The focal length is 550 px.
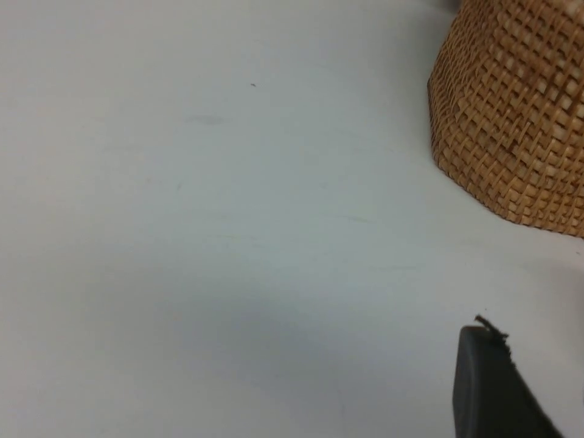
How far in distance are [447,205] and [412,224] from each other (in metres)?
0.031

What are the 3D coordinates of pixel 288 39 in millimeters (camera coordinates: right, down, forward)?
(-2, -129, 400)

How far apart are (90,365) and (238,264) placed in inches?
2.89

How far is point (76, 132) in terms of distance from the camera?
0.287m

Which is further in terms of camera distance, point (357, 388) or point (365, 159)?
point (365, 159)

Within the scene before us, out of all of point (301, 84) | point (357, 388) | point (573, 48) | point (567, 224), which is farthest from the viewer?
point (301, 84)

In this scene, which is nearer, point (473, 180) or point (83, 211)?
point (83, 211)

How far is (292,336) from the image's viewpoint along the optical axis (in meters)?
0.227

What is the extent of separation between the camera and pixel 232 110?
0.326 meters

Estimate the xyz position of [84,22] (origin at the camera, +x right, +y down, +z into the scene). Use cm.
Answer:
(-12.9, -12.3, 35.7)

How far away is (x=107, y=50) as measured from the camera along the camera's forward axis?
34.3cm

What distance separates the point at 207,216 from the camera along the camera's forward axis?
26.4 centimetres

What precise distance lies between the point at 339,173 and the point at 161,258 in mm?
114

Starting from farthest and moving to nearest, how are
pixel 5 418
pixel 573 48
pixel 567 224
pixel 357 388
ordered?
pixel 567 224 > pixel 573 48 > pixel 357 388 > pixel 5 418

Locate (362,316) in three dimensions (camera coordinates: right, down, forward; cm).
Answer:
(3.1, 4.3, 24.1)

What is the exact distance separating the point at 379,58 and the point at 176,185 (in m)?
0.211

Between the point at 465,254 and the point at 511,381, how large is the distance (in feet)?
0.656

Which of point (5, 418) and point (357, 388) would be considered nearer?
point (5, 418)

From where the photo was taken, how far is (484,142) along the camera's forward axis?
0.983ft

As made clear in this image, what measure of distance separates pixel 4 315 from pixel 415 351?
161 mm

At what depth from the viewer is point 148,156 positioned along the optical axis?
0.934ft

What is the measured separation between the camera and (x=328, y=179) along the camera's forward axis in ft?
0.989

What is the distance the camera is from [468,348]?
101 mm
